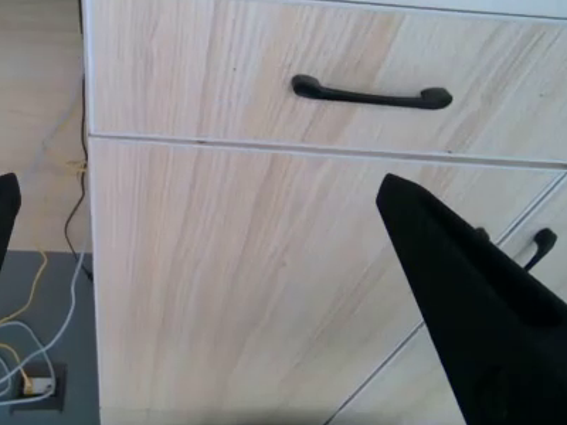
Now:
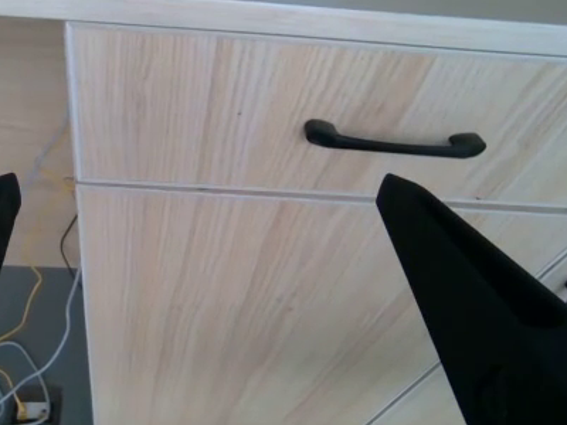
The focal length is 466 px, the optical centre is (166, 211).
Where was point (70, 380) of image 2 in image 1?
[74, 356]
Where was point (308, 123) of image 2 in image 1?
[295, 78]
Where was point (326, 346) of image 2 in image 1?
[318, 303]
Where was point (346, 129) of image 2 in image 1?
[329, 83]
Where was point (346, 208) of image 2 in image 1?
[331, 161]
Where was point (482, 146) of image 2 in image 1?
[449, 99]
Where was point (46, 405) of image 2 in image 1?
[51, 381]
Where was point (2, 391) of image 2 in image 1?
[8, 367]
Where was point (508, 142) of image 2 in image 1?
[472, 96]
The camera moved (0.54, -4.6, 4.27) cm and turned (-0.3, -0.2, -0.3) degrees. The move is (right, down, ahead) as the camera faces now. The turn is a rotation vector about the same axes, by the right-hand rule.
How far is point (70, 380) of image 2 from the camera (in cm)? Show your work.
Match in image 1: (74, 356)
Lens distortion: small
Without the rotation = (74, 356) rotated by (0.3, 0.2, 0.3) degrees = (75, 353)
Shift in y = 353 − 380 = -27 px
Pixels from centre = 353 − 211 = 142 px
Depth = (focal length × move down − pixels from centre × move ahead) ÷ shift = (466 × (-4.6) − 142 × 4.27) ÷ (-27) = (-2143.6 − 606.34) ÷ (-27) = -2749.94 ÷ (-27) = 101.8 cm
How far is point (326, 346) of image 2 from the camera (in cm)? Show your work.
Match in image 1: (318, 303)
Lens distortion: small
Without the rotation = (318, 303) rotated by (0.3, 0.2, 0.3) degrees = (319, 301)
Shift in y = 301 − 346 = -45 px
Pixels from centre = 301 − 211 = 90 px
Depth = (focal length × move down − pixels from centre × move ahead) ÷ shift = (466 × (-4.6) − 90 × 4.27) ÷ (-45) = (-2143.6 − 384.3) ÷ (-45) = -2527.9 ÷ (-45) = 56.2 cm
